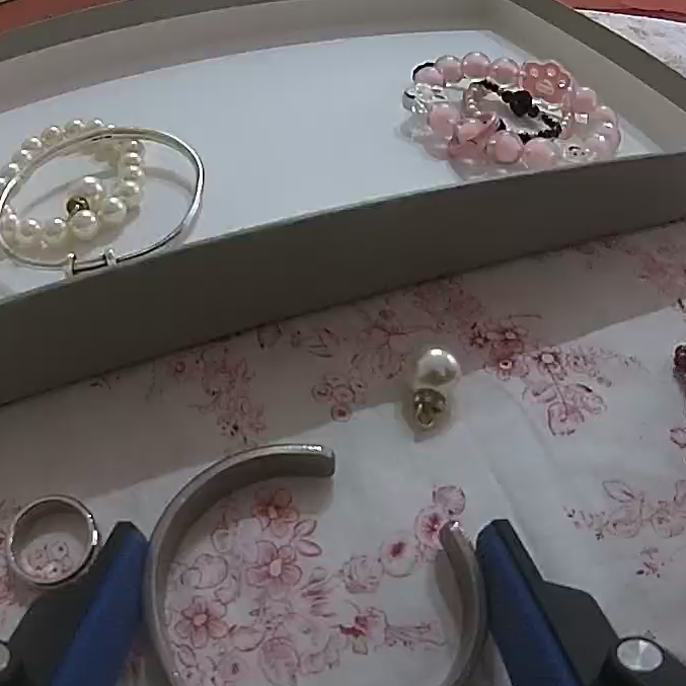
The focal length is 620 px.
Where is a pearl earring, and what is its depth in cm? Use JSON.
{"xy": [438, 369], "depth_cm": 14.4}
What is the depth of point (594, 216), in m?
0.173
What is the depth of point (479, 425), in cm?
14.4
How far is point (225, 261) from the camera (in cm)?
13.7
